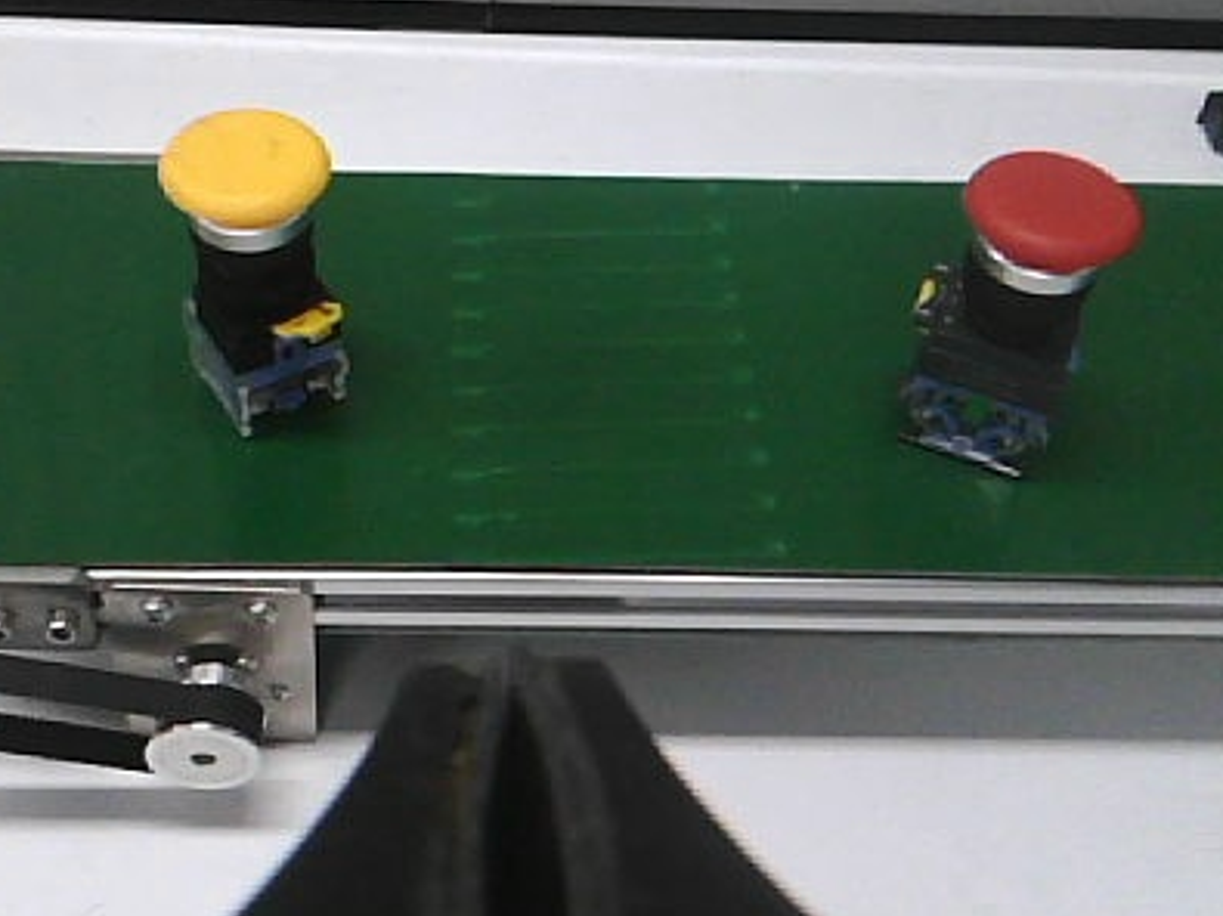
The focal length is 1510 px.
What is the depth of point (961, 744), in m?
0.407
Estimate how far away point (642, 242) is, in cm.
43.4
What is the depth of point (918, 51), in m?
0.626
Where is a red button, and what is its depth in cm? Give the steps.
Pixel: (1048, 211)
Edge pixels: (967, 213), (1140, 213)
Size in the image = 1140 − 967 = 173 px
Real size ≈ 3.8 cm
Depth = focal length × real size / size in the image = 1510 × 3.8 / 173 = 33.2 cm
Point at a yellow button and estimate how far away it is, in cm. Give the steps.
Pixel: (243, 171)
Edge pixels: (159, 168), (329, 168)
Size in the image = 329 − 159 = 170 px
Real size ≈ 3.8 cm
Depth = focal length × real size / size in the image = 1510 × 3.8 / 170 = 33.8 cm
